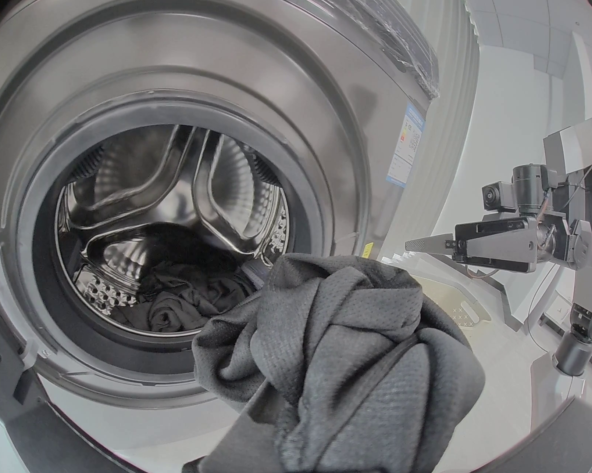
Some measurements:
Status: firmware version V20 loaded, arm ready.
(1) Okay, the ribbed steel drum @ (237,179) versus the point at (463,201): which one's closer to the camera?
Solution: the ribbed steel drum @ (237,179)
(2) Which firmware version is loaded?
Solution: Firmware version V20 is loaded.
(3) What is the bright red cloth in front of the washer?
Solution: The cloth in front of the washer is dark grey, not bright red, and it's a bunched-up piece of fabric.
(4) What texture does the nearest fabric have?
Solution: It has a fine, dimpled, mesh-like texture with many folds.
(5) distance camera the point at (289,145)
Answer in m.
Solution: 0.155 meters
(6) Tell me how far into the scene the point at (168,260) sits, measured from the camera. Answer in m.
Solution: 0.410 meters
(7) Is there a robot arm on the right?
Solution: Yes, a robot arm with a gripper is visible on the right.
